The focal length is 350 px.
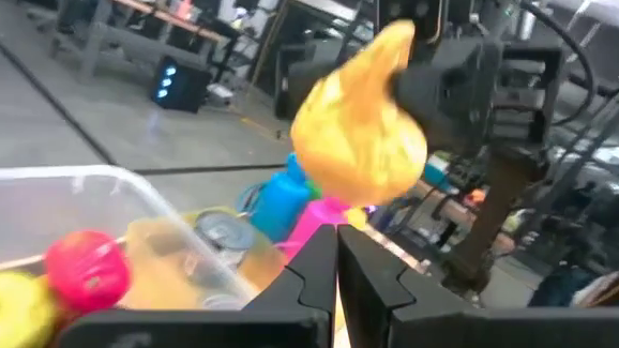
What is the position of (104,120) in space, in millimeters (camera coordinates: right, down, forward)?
(-1660, -432, 2776)

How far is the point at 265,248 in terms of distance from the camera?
527 mm

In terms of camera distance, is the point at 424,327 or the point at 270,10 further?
the point at 270,10

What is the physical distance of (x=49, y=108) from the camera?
251.4 cm

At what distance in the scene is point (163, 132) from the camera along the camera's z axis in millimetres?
3131

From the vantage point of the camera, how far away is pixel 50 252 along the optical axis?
27.0cm

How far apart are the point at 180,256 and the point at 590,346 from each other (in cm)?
31.4

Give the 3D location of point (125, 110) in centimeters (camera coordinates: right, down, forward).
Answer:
(-168.7, -57.9, 315.8)

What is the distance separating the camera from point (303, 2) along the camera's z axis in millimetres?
5036

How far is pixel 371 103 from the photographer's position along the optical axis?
0.497 feet

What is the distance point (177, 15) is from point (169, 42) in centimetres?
31.9

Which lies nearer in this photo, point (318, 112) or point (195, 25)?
point (318, 112)

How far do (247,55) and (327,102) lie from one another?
528.5cm

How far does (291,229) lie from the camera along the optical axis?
1.935ft

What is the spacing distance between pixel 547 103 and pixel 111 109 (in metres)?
3.430

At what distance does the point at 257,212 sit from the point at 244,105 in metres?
4.953

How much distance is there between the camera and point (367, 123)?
15.3 cm

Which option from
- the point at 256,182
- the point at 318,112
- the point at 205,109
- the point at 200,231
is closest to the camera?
the point at 318,112

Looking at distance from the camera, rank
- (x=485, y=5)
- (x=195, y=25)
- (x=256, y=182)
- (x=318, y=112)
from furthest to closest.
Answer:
(x=195, y=25), (x=256, y=182), (x=485, y=5), (x=318, y=112)

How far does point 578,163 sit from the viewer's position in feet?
5.704

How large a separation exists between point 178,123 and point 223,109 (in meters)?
1.257

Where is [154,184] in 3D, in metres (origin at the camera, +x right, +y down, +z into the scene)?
(-1.041, 0.073, 2.313)
